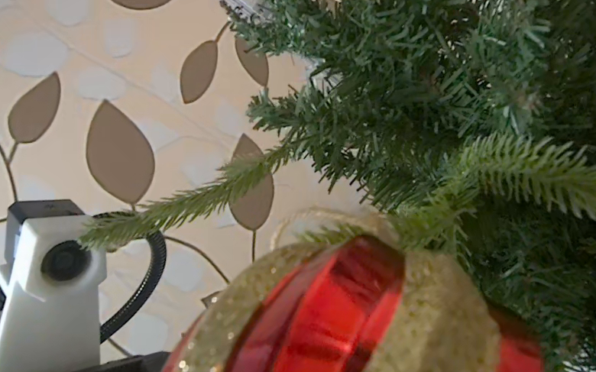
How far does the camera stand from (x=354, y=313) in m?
0.07

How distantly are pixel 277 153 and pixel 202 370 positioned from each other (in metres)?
0.18

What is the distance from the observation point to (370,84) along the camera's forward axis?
9.24 inches

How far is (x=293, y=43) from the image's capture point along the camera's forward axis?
0.25 m

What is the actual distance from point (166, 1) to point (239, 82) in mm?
177

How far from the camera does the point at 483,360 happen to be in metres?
0.07

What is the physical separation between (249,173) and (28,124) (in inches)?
26.80

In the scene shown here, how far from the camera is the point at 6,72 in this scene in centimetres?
81.3

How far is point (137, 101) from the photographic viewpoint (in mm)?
865

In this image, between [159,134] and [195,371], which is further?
[159,134]

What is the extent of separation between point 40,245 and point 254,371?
209 mm

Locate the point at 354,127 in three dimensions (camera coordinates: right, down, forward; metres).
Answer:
(0.028, -0.026, 0.237)

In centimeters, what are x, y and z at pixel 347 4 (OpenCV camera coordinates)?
(2.3, -7.5, 22.3)

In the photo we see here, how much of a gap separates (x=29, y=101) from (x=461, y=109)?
766 millimetres

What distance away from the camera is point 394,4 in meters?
0.20

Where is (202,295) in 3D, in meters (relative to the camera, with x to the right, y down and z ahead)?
(-0.150, 0.166, 0.859)

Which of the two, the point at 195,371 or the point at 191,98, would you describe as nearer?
the point at 195,371

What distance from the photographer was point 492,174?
196 millimetres

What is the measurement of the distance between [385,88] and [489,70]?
0.05 meters

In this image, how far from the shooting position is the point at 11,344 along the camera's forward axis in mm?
255
